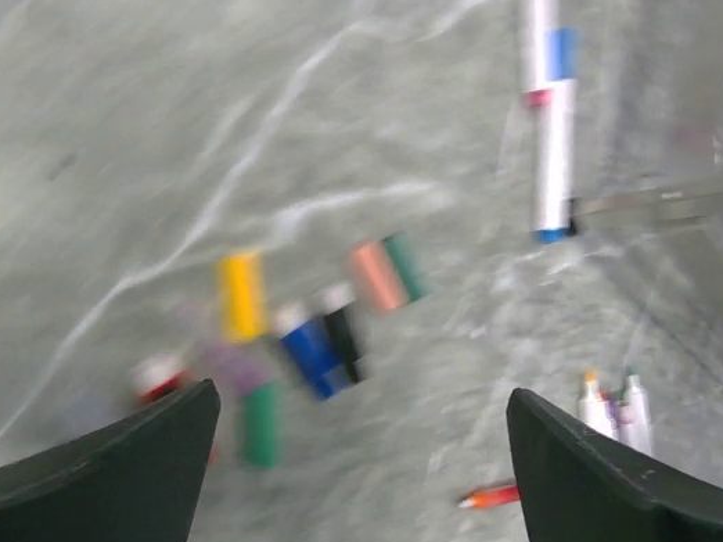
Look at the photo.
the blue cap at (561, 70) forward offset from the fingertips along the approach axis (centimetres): 23.2
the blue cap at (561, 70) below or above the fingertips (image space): above
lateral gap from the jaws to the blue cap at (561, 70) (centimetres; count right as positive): +10.5
